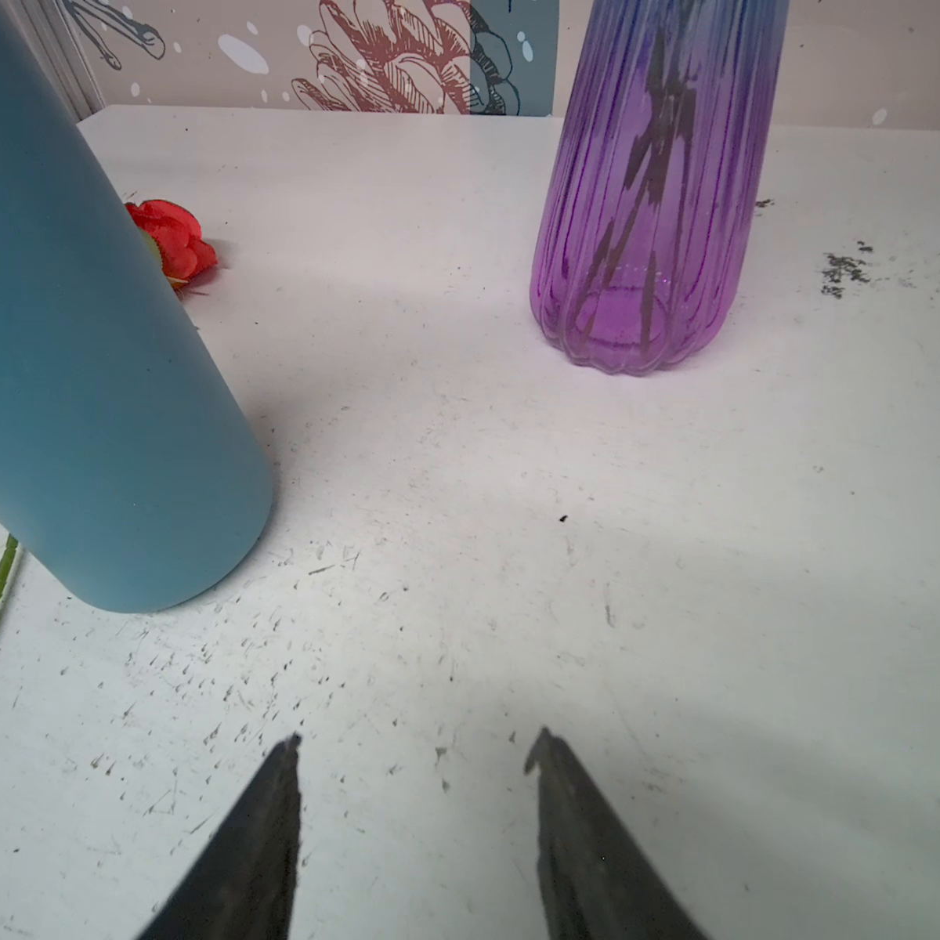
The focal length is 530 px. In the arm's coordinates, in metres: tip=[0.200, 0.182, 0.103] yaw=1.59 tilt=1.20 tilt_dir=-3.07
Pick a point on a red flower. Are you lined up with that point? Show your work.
Red flower: pixel (168, 226)
Going straight down, the gripper lands at: (454, 850)
Error right in the picture ≈ -0.178 m
Error up in the picture ≈ 0.333 m
Picture right, in the arm's axes = (cos(yaw), sin(yaw)) = (cos(1.59), sin(1.59)) = (-0.019, 1.000)
Picture up, in the arm's axes = (-sin(yaw), cos(yaw)) = (-1.000, -0.019)
Move = error right · picture right + error up · picture up = -0.178 · (-0.019, 1.000) + 0.333 · (-1.000, -0.019) = (-0.330, -0.184) m
New position = tip + move = (0.200, 0.182) + (-0.330, -0.184) = (-0.130, -0.002) m
Distance to move = √((-0.330)² + (-0.184)²) = 0.378 m
Lined up (within 0.02 m)? 0.378 ≥ 0.02, so no
